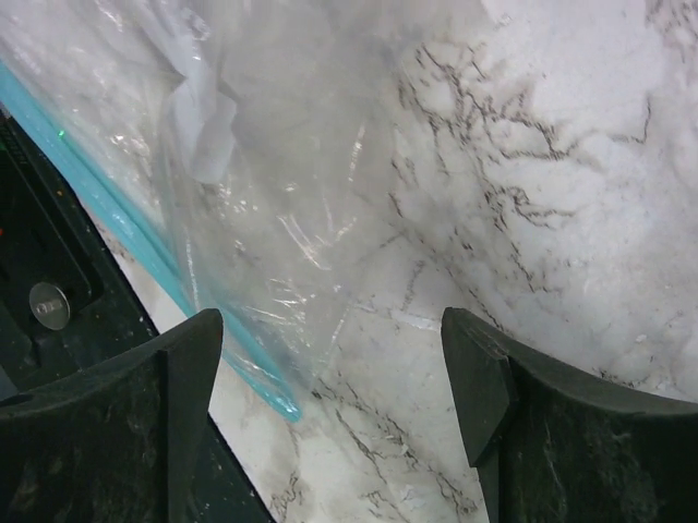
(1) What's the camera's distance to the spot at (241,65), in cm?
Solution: approximately 19.4 centimetres
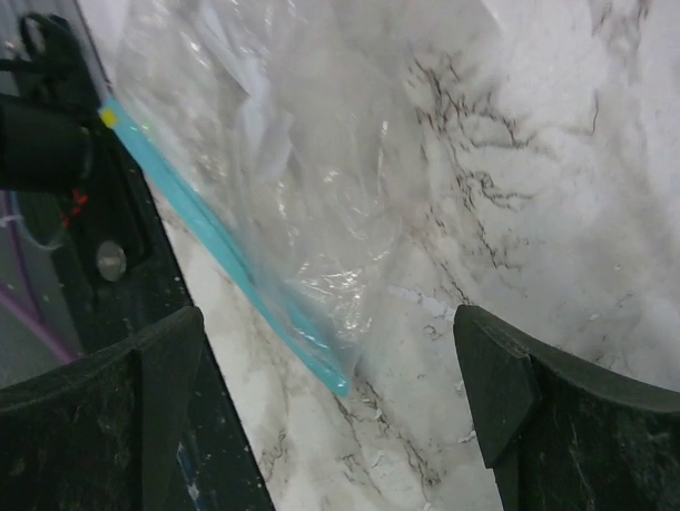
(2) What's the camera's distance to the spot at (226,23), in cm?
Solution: approximately 26.4 centimetres
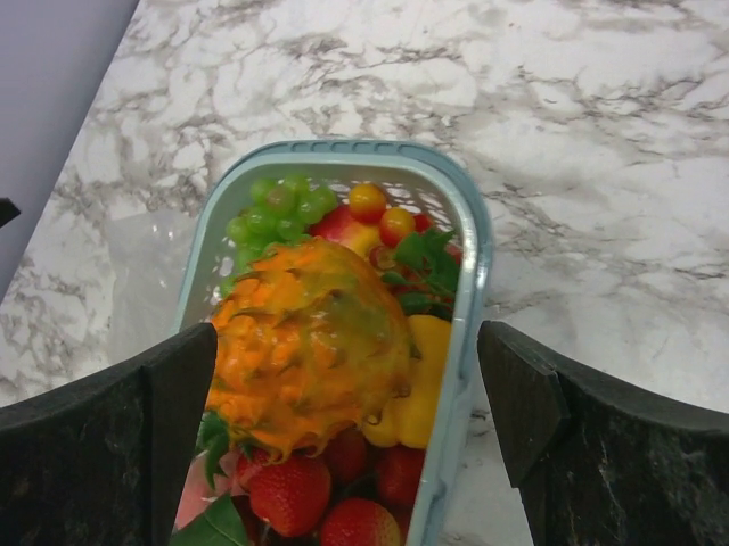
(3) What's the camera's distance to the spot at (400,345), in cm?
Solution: approximately 21.0 centimetres
